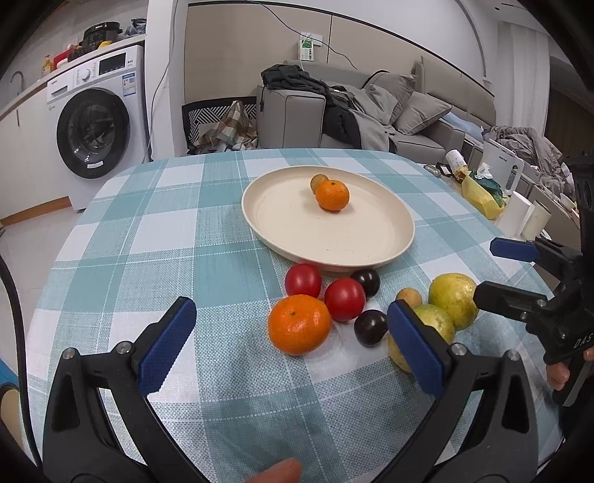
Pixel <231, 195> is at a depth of 29.5 cm.
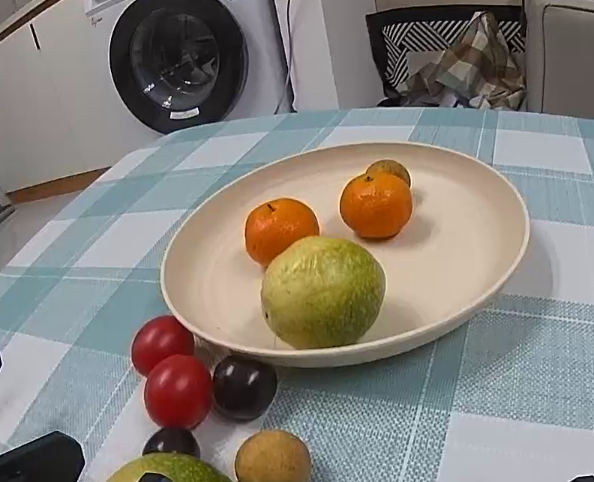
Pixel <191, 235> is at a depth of 27.9 cm.
